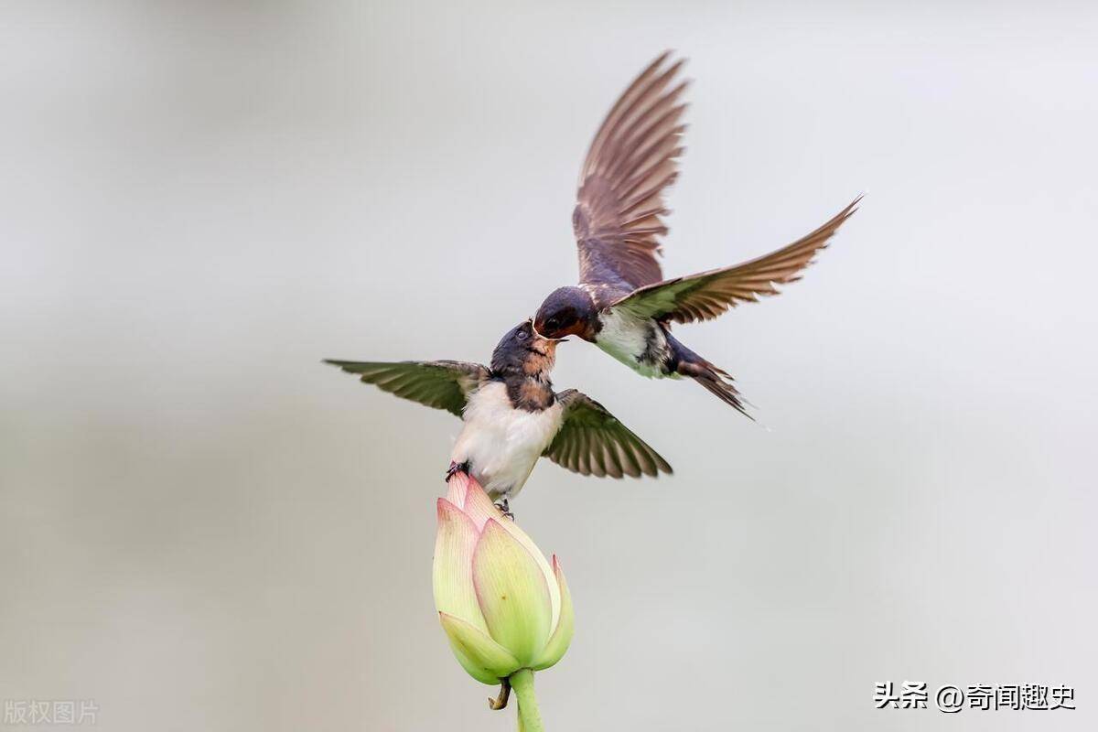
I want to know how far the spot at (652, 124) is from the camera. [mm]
984mm
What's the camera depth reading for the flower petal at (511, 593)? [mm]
697mm
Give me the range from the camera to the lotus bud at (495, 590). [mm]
697mm
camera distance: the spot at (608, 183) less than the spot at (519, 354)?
no
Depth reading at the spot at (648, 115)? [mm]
980mm
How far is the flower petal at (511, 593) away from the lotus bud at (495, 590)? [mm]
7mm
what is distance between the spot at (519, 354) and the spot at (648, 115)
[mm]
222mm
